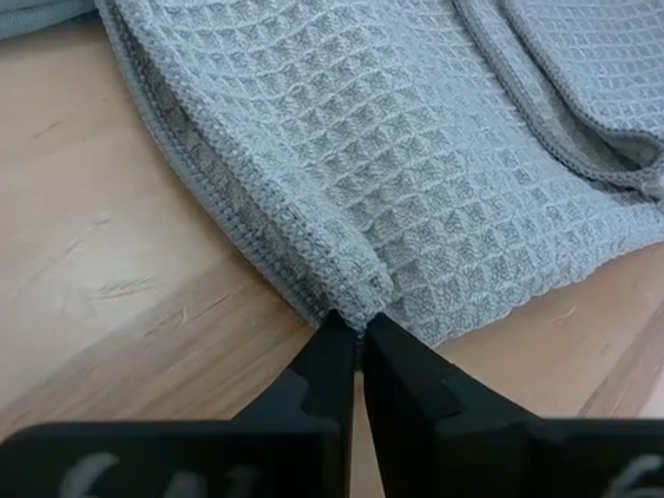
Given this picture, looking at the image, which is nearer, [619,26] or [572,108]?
[572,108]

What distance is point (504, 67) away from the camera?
0.16 m

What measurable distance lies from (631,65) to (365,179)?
134 mm

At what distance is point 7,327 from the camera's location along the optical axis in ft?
0.28

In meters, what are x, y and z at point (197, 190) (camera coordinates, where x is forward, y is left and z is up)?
(0.108, 0.033, 0.014)

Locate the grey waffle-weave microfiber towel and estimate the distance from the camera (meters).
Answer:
(446, 152), 0.120 meters

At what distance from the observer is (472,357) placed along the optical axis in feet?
0.40

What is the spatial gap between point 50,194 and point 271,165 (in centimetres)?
5.1

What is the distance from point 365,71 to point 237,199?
1.96 inches

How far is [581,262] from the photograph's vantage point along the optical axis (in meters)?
0.13

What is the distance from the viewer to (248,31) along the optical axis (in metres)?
0.12

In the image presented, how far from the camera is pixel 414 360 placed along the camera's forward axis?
0.255 feet

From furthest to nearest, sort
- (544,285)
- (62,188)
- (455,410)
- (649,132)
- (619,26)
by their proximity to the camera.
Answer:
(619,26) > (649,132) > (544,285) > (62,188) > (455,410)

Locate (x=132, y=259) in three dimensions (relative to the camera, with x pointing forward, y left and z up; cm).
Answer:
(10.0, 4.6, -0.2)

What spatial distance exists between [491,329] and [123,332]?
9.5 centimetres

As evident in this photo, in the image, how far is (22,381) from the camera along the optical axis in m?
0.08

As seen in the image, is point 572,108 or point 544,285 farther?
point 572,108

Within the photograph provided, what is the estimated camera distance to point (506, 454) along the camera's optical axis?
40 mm
